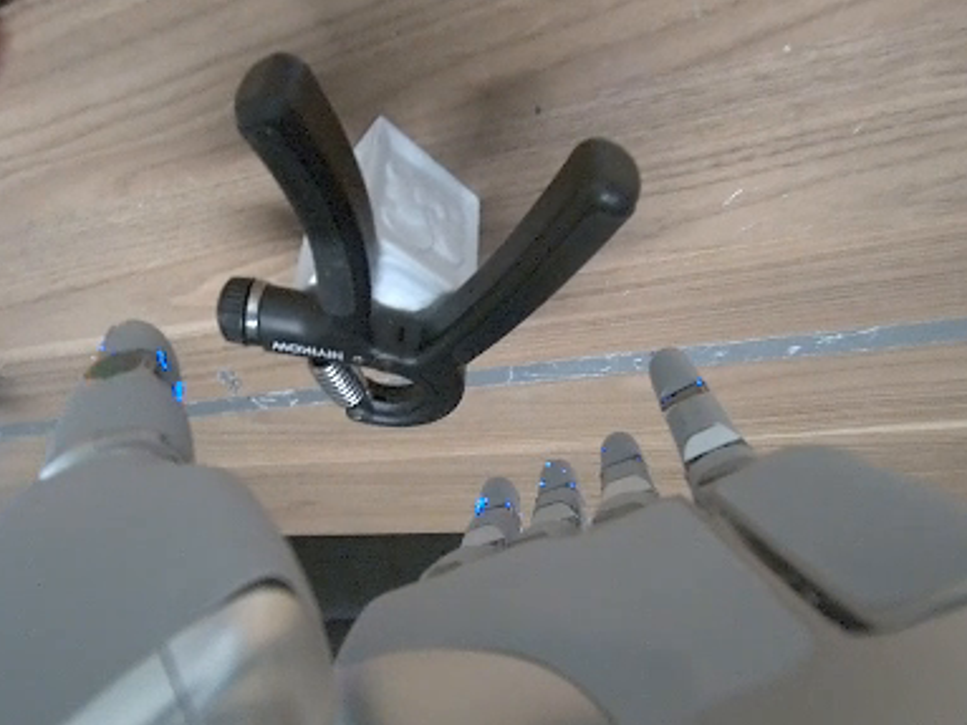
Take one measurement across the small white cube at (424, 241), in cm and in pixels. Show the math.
Actual size: about 5.9 cm
Opposite edges: (413, 141), (431, 302)
Apparent size = sqrt((431 - 413)^2 + (302 - 141)^2) = 162 px
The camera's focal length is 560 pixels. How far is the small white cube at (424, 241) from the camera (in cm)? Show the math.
Distance = focal length * actual size / apparent size = 560 * 5.9 / 162 = 20.4 cm
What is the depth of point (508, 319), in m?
0.18
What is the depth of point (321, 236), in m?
0.15
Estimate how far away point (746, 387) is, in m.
0.33
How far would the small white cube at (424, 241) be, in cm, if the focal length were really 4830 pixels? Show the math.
Distance = focal length * actual size / apparent size = 4830 * 5.9 / 162 = 175.9 cm
